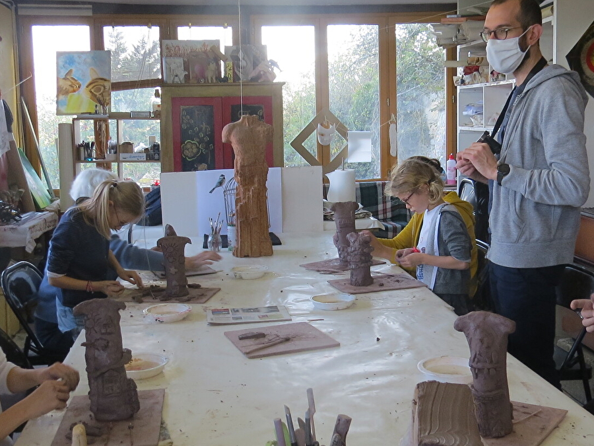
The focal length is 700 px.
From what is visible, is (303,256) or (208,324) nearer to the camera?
(208,324)

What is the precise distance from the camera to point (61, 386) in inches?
60.5

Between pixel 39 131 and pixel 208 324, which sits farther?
pixel 39 131

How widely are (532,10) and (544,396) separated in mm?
1527

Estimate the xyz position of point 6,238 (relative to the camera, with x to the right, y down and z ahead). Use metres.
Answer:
(-2.24, 0.12, 5.42)

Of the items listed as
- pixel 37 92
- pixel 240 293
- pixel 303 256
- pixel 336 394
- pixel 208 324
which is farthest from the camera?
pixel 37 92

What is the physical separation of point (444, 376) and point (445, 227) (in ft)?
4.56

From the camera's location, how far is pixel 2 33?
6.65 m

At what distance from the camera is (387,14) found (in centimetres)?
737

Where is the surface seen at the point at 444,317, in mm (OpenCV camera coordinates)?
(478, 305, 2254)

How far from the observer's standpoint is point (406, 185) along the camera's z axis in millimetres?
3063

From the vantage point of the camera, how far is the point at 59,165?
21.7 ft

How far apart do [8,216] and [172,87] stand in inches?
67.3

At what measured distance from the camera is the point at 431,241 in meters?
3.06

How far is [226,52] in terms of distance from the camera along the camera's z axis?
20.0ft

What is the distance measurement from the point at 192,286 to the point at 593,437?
1.74 meters

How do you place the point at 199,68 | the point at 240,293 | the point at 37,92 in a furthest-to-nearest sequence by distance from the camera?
the point at 37,92 > the point at 199,68 > the point at 240,293

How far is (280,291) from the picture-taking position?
271cm

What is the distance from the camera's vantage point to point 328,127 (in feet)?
23.7

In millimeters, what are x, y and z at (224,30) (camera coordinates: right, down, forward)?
(-762, -2017, 7268)

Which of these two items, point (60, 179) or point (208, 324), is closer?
point (208, 324)

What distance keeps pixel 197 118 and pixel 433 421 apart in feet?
16.6

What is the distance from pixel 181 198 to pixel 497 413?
2.78m
